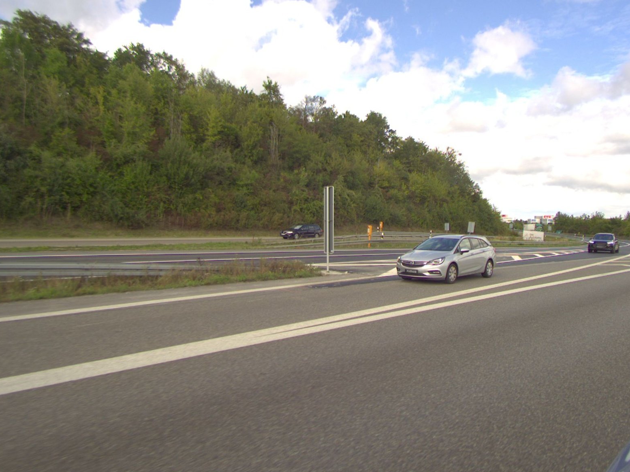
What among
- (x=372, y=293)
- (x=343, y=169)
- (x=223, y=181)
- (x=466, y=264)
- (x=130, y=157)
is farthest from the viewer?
(x=343, y=169)

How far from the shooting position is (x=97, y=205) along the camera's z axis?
33940 mm

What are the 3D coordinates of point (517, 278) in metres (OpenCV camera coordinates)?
(6.74, 1.37, 13.19)

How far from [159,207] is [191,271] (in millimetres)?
28189

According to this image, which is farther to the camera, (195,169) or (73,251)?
(195,169)

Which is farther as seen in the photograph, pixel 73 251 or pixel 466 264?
pixel 73 251

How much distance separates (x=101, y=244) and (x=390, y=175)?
52919mm

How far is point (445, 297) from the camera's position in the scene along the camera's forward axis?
908 centimetres

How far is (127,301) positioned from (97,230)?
91.9ft

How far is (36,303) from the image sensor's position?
330 inches

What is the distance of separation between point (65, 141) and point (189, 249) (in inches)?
812

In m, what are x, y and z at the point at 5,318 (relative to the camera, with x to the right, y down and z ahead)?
(-5.30, 1.36, 7.10)

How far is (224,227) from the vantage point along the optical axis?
4148 centimetres

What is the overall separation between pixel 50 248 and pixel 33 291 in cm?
1482

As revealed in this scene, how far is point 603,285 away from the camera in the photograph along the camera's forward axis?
37.9ft

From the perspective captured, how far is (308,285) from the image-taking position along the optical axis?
1151 centimetres

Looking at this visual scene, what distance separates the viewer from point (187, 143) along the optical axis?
4179 cm

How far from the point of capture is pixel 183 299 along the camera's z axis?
898 cm

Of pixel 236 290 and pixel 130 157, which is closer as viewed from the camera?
pixel 236 290

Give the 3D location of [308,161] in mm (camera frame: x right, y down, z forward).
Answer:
(-975, -10690, 59621)

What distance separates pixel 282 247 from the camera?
28996 mm

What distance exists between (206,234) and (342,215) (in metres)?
22.7

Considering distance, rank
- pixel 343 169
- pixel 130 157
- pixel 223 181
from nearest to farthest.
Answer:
pixel 130 157 < pixel 223 181 < pixel 343 169
